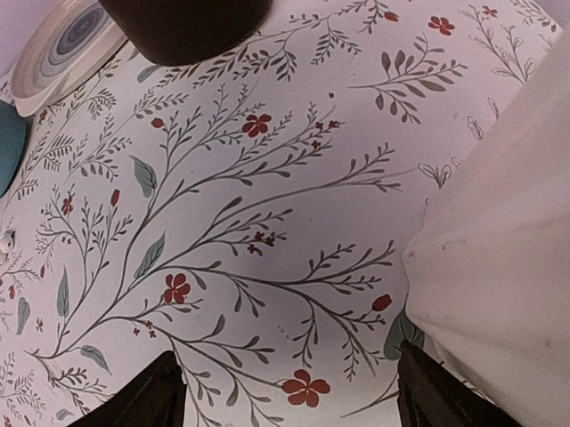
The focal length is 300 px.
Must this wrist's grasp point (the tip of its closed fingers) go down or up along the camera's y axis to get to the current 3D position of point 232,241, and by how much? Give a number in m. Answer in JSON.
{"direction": "up", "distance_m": 0.039}

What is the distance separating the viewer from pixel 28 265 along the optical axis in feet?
0.540

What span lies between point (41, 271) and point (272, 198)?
0.171 m

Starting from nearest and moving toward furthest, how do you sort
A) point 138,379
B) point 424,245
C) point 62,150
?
point 138,379 < point 424,245 < point 62,150

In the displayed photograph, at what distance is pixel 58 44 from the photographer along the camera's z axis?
0.213 metres

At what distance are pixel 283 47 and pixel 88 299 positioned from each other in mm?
185

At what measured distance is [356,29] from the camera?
152mm

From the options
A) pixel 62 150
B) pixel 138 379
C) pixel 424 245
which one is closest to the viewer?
pixel 138 379

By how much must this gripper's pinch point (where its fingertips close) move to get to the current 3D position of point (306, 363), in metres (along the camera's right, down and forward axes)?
(0.007, 0.011, 0.023)

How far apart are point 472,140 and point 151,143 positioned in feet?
0.558

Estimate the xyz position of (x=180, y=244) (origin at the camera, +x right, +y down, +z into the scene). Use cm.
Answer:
(-5.1, 1.6, 14.1)

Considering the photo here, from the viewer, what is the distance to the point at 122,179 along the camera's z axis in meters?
0.159

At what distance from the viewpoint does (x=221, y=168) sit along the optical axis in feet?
0.480

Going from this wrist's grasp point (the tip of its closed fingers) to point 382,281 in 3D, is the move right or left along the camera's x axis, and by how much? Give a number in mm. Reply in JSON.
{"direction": "right", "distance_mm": 38}

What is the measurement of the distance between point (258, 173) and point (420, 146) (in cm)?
7.7

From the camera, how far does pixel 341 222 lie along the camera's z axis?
128 millimetres

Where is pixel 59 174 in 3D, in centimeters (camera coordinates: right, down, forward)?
(-16.3, -2.6, 17.6)

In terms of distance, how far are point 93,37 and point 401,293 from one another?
29.2 centimetres

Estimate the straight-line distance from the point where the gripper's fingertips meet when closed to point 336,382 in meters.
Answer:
0.033

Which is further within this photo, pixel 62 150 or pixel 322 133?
pixel 62 150

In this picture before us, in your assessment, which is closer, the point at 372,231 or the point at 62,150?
the point at 372,231

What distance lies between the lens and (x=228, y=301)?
0.130 metres

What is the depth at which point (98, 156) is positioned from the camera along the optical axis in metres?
0.169

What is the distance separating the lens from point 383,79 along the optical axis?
14.0 cm

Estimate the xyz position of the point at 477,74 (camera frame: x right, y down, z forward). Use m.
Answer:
(0.104, -0.074, 0.131)

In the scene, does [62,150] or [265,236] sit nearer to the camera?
[265,236]

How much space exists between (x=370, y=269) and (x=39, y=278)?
0.210 m
